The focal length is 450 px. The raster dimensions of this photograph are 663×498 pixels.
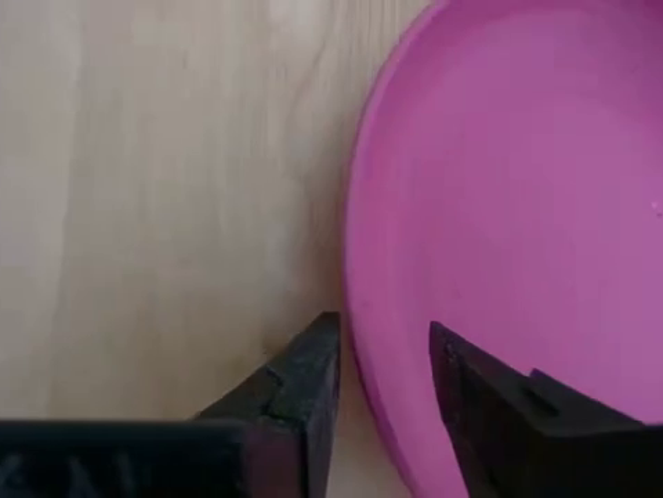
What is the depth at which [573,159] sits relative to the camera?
0.480 ft

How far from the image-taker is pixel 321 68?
13.2 cm

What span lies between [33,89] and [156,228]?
0.044 m

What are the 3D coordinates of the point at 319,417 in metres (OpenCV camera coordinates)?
(-0.002, 0.028, 0.074)

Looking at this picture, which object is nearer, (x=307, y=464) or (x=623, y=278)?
(x=307, y=464)

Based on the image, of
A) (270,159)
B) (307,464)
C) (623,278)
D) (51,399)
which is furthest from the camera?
(623,278)

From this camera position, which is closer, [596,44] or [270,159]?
[270,159]

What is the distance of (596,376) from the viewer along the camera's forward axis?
137mm

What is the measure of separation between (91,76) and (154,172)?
0.028 metres

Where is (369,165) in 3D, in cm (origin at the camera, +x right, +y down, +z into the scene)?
(0.9, -2.1, 11.1)

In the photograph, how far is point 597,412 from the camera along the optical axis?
0.059 metres

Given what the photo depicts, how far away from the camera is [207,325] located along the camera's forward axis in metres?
0.111

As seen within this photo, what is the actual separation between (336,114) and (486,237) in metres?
0.058

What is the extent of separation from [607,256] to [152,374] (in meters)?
0.142

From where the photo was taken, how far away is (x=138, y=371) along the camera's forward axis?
104 mm

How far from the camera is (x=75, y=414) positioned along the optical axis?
99mm

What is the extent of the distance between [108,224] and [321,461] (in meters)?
0.073

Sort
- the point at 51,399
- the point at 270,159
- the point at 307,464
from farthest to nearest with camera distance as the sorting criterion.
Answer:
the point at 270,159, the point at 51,399, the point at 307,464

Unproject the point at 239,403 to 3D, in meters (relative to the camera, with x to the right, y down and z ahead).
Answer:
(-0.013, 0.022, 0.064)

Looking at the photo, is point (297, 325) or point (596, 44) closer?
point (297, 325)

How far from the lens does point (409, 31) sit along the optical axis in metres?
0.114

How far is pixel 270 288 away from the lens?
0.385 ft

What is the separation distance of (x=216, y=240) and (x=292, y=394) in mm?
59
